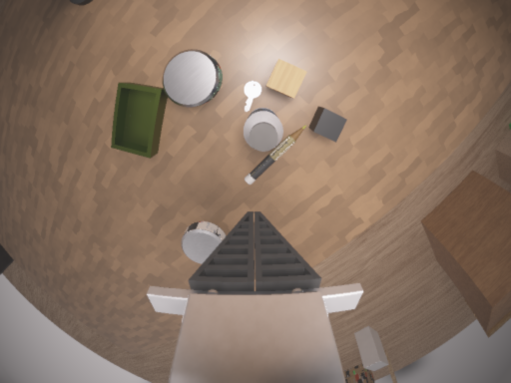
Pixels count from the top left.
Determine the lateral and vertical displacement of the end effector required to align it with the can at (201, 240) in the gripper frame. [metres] 0.094 to the left, then 0.163 down
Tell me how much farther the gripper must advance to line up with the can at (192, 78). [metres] 0.187
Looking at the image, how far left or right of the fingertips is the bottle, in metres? 0.010 to the right
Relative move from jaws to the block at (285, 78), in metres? 0.043 to the right, then 0.103 up, then 0.176 forward
